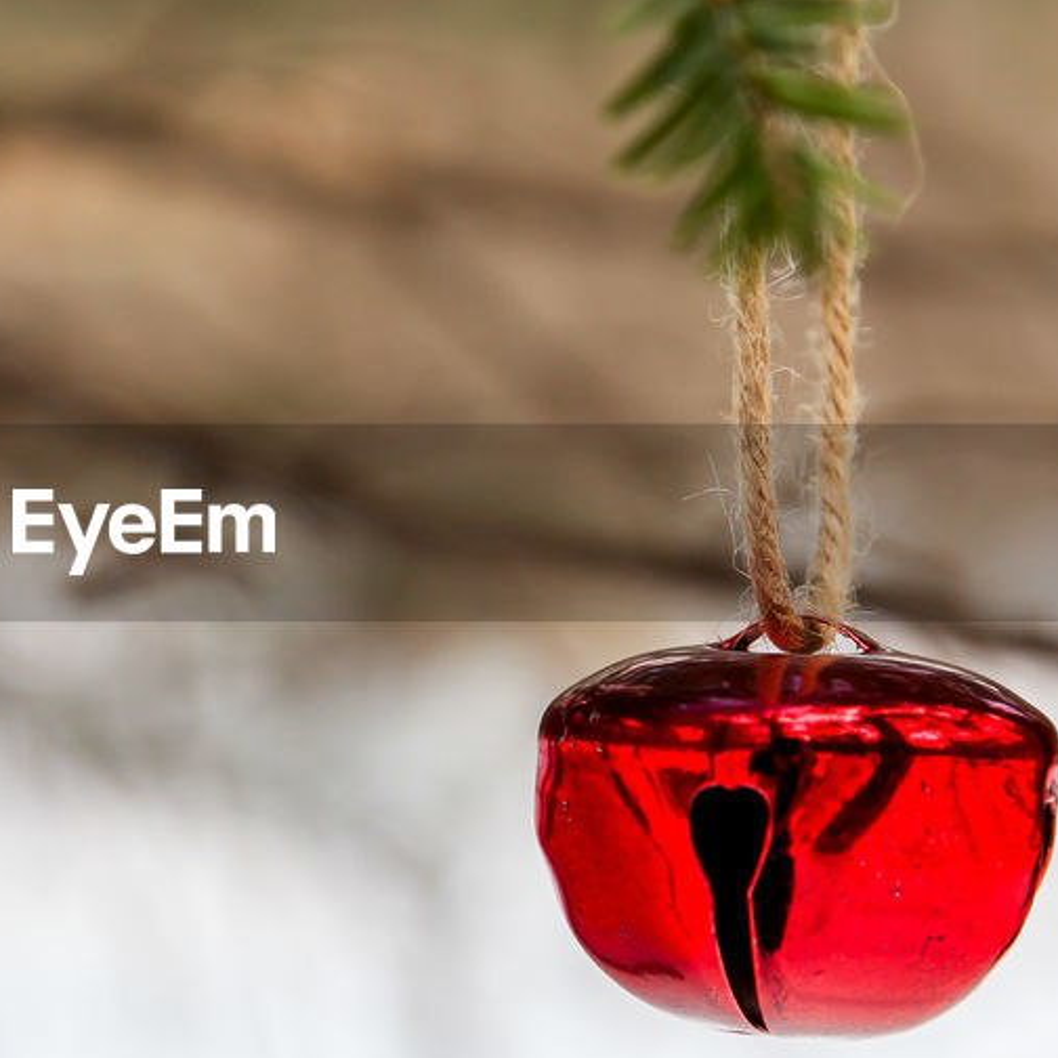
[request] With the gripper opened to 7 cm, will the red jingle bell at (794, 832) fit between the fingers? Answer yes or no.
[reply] Yes.
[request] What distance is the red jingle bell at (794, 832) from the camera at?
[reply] 20.1 cm.
